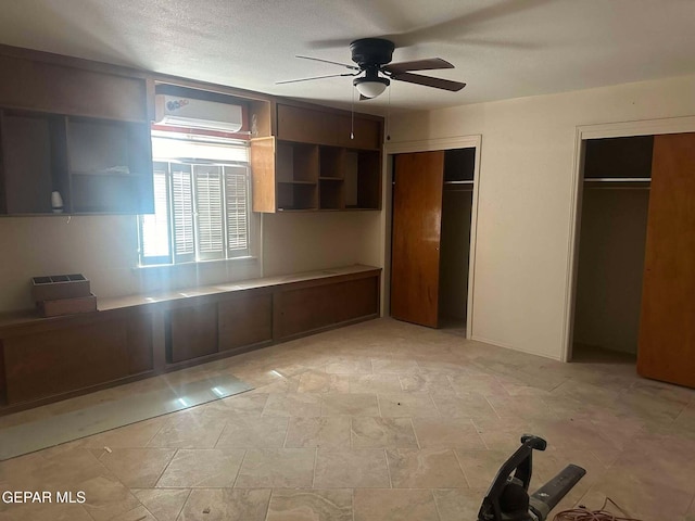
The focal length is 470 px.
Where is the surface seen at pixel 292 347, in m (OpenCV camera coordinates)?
(-0.57, 0.91, 4.93)

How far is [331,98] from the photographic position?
4.82 m

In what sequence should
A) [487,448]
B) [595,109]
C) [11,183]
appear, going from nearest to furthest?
1. [487,448]
2. [11,183]
3. [595,109]

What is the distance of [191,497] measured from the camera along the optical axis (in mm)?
2453

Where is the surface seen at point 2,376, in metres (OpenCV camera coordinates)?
(-2.41, 0.81, 3.31)

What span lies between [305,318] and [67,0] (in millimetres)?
3625

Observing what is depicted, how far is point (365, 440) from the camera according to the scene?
3.05 meters

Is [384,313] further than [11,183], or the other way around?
[384,313]

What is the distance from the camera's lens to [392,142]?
19.2ft

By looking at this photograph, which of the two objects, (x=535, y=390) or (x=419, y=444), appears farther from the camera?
(x=535, y=390)

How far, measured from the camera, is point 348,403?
360cm

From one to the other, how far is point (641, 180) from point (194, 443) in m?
4.17

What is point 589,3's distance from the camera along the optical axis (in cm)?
240

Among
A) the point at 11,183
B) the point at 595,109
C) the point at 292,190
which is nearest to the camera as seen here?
the point at 11,183

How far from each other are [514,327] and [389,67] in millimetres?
3092

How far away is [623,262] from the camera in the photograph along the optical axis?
15.8 ft

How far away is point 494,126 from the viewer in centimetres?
491

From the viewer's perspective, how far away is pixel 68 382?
3590 millimetres

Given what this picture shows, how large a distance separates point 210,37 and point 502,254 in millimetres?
3450

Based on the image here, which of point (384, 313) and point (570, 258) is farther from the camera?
point (384, 313)

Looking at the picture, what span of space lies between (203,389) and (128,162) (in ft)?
6.71

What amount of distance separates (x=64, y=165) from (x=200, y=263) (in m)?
1.53

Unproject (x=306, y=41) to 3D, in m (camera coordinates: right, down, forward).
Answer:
(-0.26, -1.40, 3.03)
